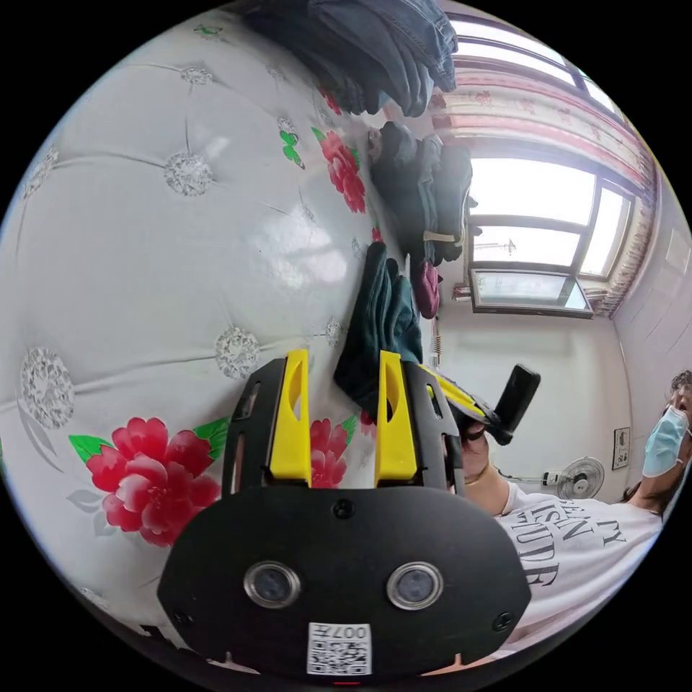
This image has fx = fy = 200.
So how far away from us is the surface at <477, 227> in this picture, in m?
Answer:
1.547 m
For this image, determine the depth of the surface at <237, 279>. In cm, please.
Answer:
11.4 cm
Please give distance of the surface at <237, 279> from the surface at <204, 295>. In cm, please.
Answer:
2.6 cm
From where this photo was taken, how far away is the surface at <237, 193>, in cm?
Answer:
10.2 cm
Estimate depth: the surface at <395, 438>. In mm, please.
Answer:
72 mm
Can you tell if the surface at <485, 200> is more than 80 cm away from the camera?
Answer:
Yes
